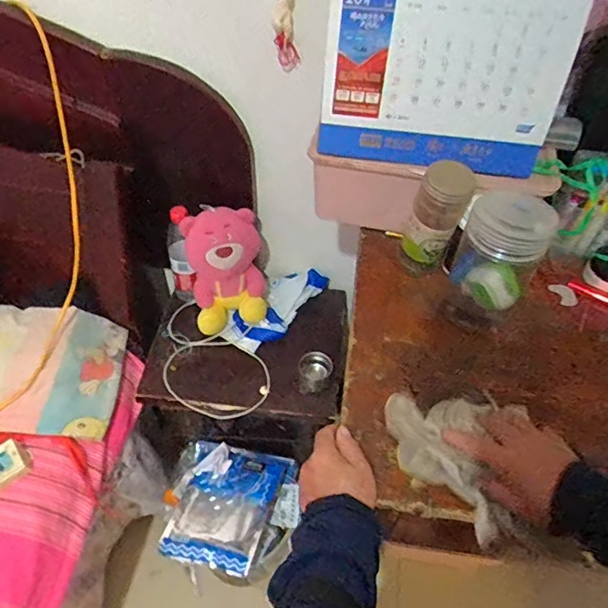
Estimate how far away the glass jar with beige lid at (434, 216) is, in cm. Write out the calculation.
Edges: (459, 163), (407, 268)
Real span ≈ 14.4 cm
Apparent span = √((459 - 407)² + (268 - 163)²) = 117 px
Focal length ≈ 510 px
Depth = focal length · real span / apparent span = 510 · 14.4 / 117 = 62.8 cm
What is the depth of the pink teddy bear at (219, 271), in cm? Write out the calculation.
Edges: (224, 206), (252, 325)
Real span ≈ 24.2 cm
Apparent span = √((252 - 224)² + (325 - 206)²) = 122 px
Depth = focal length · real span / apparent span = 510 · 24.2 / 122 = 101.2 cm
